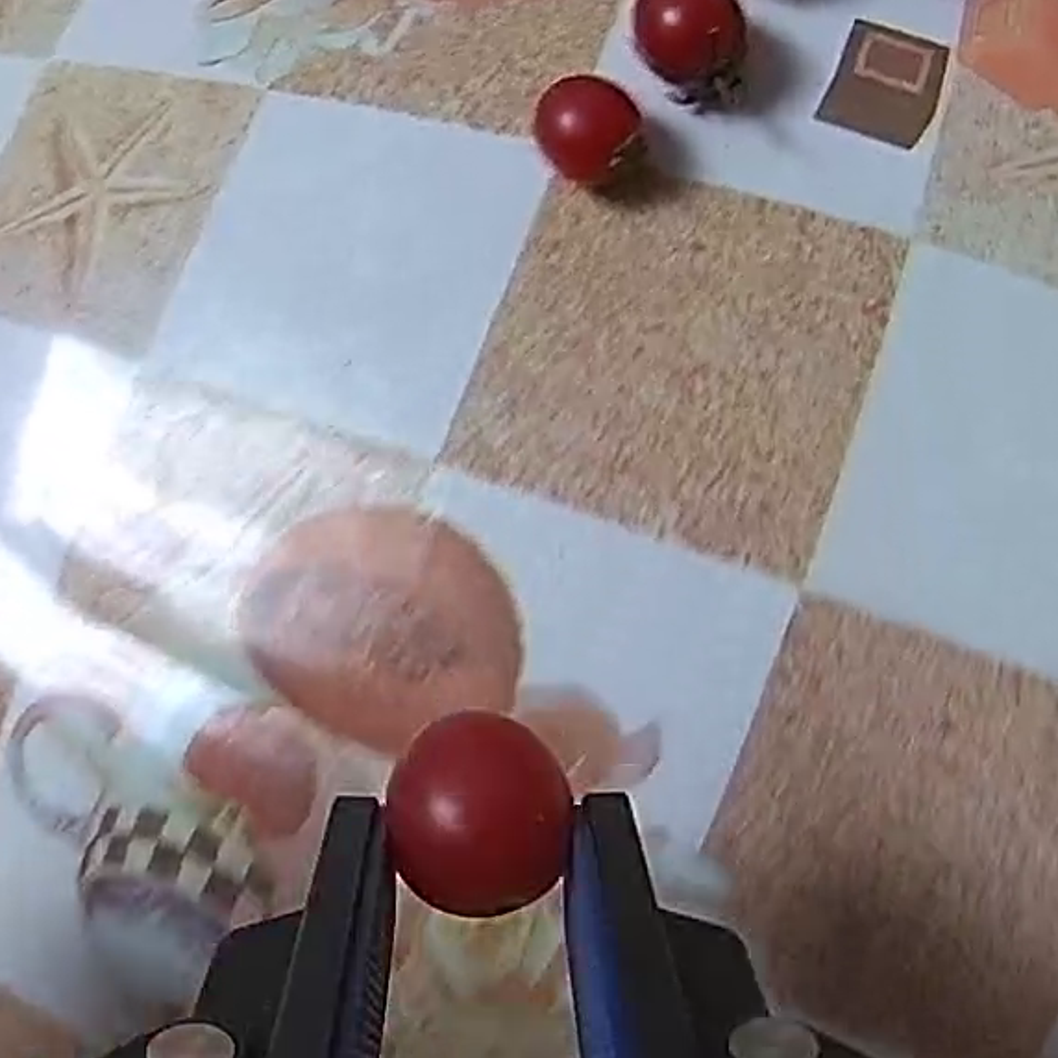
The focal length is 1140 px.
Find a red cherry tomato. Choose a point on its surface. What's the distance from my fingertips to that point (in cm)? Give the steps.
Where the fingertips would meet: at (481, 862), depth ≈ 12.9 cm
Red cherry tomato: at (478, 814), depth ≈ 11.2 cm
Forward = object depth - fingertip depth = 11.2 - 12.9 = -1.7 cm
Right of the fingertips ≈ -0.1 cm
Down from the fingertips ≈ -1.0 cm
Total distance = √(forward² + right² + down²) = √((-1.7)² + (-0.1)² + (-1.0)²) = 2.0 cm
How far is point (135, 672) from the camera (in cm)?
20.8
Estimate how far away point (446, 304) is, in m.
0.204
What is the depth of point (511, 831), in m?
0.112
